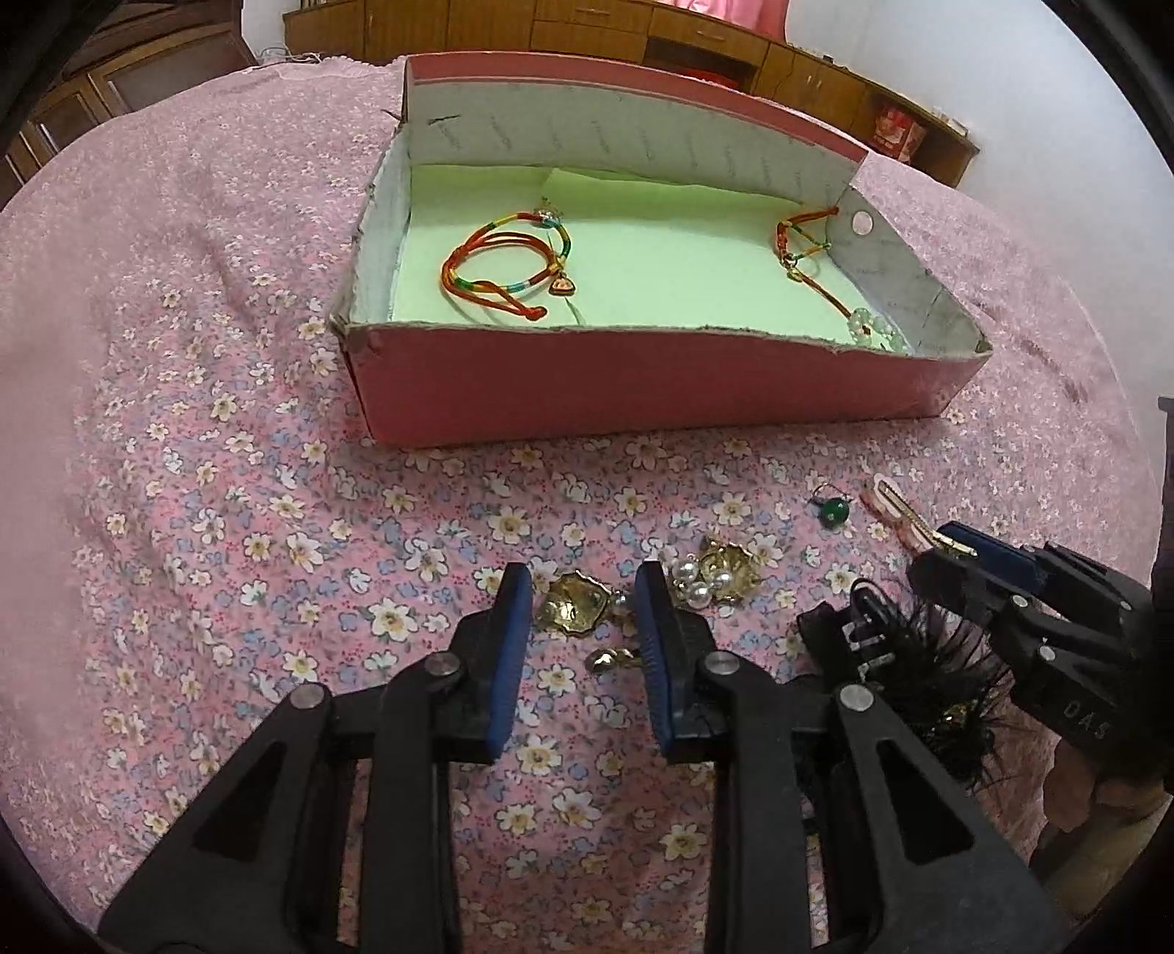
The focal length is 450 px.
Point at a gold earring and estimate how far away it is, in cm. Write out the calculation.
Pixel: (573, 607)
Endpoints: (572, 635), (597, 579)
Apparent size = √((597 - 572)² + (635 - 579)²) = 61 px
True size ≈ 1.6 cm
Depth = focal length · true size / apparent size = 450 · 1.6 / 61 = 11.8 cm
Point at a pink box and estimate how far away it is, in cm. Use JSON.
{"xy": [646, 382], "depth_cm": 11.6}
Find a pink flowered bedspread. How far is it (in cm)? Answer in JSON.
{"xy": [221, 412], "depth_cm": 12.2}
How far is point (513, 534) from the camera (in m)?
0.122
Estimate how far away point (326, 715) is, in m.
0.061
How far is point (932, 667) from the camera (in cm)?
8.0
